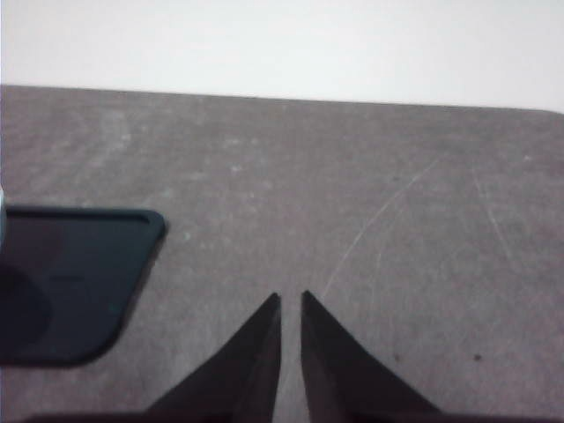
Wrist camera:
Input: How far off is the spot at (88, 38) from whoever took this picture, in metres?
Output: 0.657 metres.
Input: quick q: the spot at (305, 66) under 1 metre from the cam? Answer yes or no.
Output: Yes.
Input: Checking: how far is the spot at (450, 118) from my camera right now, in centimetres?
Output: 65.8 centimetres.
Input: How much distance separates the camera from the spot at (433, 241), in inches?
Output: 14.3 inches.
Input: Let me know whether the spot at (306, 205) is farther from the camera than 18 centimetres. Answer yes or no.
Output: Yes.
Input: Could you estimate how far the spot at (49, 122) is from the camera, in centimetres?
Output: 55.6 centimetres.
